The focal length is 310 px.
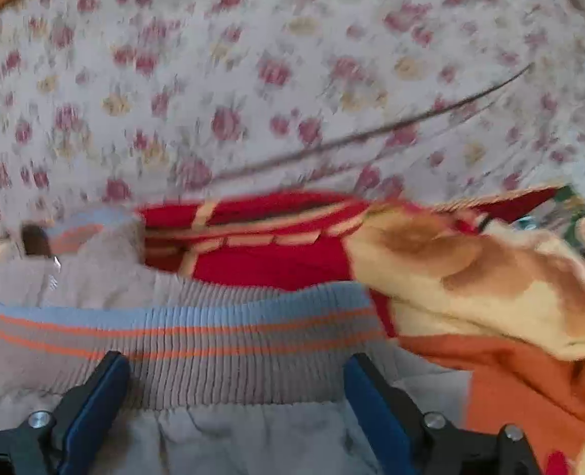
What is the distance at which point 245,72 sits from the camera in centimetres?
22.7

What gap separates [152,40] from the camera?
22.1 cm

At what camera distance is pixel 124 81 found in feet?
0.72

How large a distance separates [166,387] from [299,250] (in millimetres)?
130

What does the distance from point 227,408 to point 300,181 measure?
0.19m

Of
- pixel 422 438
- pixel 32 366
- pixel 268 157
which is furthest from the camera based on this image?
pixel 268 157

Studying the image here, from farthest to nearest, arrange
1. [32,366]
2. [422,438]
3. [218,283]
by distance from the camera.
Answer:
[218,283] > [32,366] > [422,438]

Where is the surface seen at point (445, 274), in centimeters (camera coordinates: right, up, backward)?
(9.4, -2.0, -17.2)

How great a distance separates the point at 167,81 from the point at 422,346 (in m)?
0.26

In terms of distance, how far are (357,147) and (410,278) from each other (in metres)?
0.12

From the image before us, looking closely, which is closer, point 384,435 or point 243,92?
point 384,435

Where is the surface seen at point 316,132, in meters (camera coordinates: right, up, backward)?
(0.021, 0.083, -0.236)

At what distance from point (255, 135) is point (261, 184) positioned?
0.131 feet

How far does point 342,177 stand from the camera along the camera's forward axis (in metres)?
0.25

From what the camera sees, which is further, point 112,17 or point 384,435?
point 112,17

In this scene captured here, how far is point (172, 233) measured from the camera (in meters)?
0.23

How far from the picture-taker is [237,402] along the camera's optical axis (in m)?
0.10

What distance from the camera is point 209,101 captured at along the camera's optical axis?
0.23 m

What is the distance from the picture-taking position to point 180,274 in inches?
7.84

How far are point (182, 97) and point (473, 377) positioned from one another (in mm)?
275

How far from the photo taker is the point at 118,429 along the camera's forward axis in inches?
3.33

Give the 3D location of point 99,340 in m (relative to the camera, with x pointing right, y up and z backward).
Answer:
(-0.083, -0.044, -0.110)

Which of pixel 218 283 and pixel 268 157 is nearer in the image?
pixel 218 283
